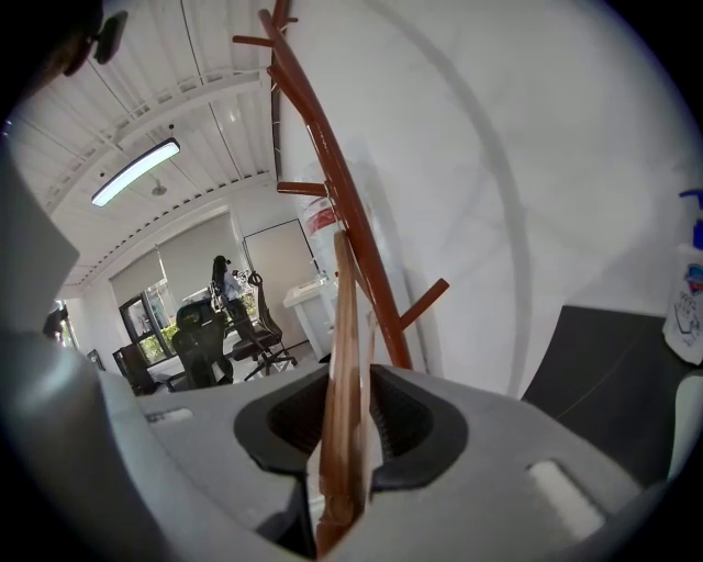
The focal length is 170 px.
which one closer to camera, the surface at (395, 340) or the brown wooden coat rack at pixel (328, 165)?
the brown wooden coat rack at pixel (328, 165)
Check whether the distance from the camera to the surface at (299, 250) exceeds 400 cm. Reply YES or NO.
NO
